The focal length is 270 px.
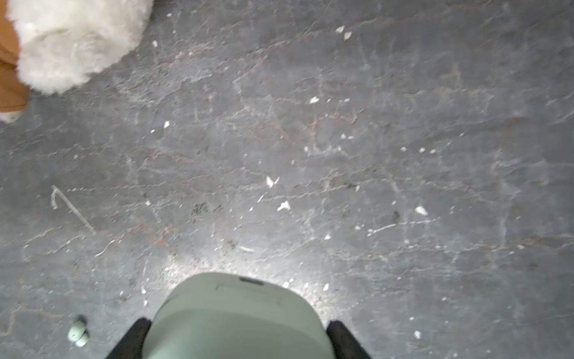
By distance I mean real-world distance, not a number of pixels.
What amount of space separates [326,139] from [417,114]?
0.07 m

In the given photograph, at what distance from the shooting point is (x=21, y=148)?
259 mm

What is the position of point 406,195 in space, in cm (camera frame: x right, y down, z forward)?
(9.6, 1.3, 24.8)

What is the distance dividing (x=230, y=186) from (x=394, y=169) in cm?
14.2

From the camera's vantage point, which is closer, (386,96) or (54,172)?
(386,96)

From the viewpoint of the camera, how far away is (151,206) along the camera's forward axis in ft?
0.86

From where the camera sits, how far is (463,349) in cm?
26.8

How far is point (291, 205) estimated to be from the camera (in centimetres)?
25.4

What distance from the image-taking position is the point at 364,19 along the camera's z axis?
22.6cm

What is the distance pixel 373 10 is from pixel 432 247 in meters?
0.19

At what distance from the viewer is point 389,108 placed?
237 millimetres

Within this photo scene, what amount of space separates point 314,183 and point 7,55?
0.875 feet

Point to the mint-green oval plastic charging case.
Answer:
(237, 355)

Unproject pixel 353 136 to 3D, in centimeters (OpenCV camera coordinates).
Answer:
(5.3, -3.4, 24.2)

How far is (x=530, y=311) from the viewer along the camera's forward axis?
0.850ft

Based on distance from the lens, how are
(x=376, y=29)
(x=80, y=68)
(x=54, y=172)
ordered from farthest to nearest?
1. (x=54, y=172)
2. (x=376, y=29)
3. (x=80, y=68)

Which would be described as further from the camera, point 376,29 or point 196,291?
point 376,29

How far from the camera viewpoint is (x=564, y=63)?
228 mm
